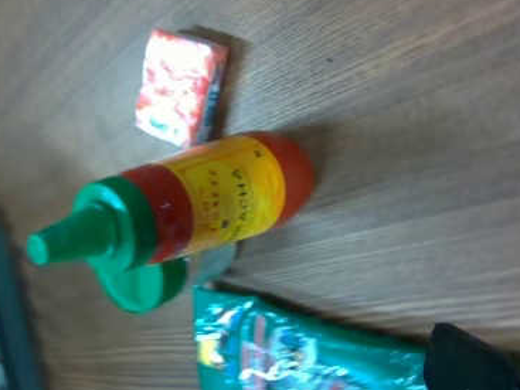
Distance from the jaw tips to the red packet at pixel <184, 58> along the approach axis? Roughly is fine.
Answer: 10 inches
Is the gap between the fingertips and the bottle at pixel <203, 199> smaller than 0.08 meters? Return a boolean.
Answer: false
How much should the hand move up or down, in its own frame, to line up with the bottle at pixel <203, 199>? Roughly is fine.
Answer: down 1 inch
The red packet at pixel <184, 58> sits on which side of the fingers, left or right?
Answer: left
